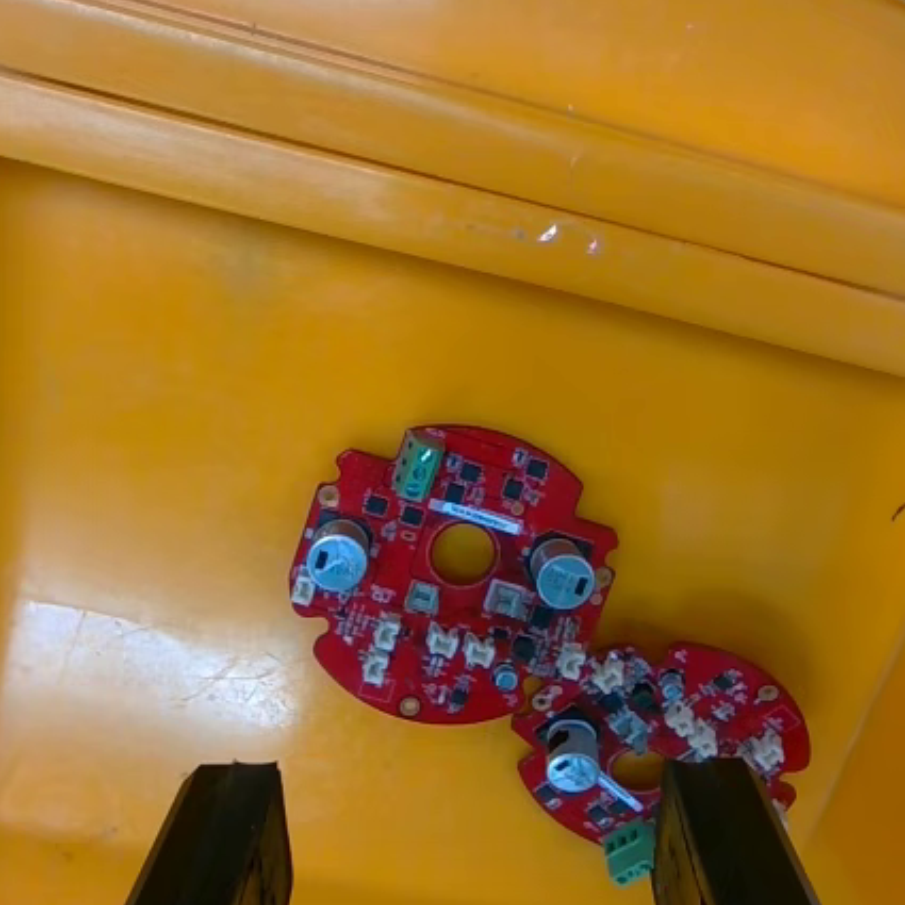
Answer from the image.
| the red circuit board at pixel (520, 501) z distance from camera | 24 cm. |
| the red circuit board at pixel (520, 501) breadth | 9 cm. |
